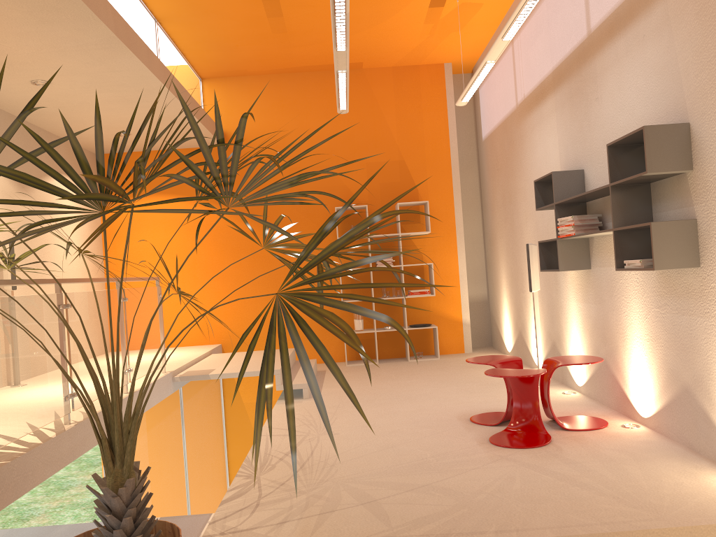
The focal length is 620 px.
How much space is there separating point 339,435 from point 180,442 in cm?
238

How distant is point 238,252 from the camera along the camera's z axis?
8.16m

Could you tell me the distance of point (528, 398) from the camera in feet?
13.7

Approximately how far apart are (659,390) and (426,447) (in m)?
1.52

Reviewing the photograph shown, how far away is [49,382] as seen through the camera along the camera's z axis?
11.7 feet

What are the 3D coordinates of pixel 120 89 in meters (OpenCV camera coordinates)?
(-2.13, -1.61, 5.56)

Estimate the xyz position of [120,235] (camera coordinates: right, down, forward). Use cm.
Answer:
(-311, -43, 813)

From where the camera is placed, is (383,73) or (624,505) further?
(383,73)

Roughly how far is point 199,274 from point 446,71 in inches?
166

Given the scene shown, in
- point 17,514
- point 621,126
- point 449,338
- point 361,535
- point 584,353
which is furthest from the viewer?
point 449,338

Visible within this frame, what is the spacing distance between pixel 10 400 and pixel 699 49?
13.1 feet

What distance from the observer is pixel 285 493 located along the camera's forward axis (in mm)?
3338

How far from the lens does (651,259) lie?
356 centimetres

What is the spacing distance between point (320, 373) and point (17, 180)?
5662 mm

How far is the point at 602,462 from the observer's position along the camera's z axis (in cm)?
348

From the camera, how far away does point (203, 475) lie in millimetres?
6891

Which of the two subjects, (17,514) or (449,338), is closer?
(17,514)

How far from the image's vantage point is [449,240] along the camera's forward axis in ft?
26.9

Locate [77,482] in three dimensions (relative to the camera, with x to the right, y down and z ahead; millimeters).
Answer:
(-1735, 1320, 3833)

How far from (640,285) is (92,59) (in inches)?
171

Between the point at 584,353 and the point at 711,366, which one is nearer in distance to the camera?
the point at 711,366

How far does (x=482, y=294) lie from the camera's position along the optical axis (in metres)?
8.70

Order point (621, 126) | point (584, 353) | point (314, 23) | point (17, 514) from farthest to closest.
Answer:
1. point (314, 23)
2. point (584, 353)
3. point (621, 126)
4. point (17, 514)
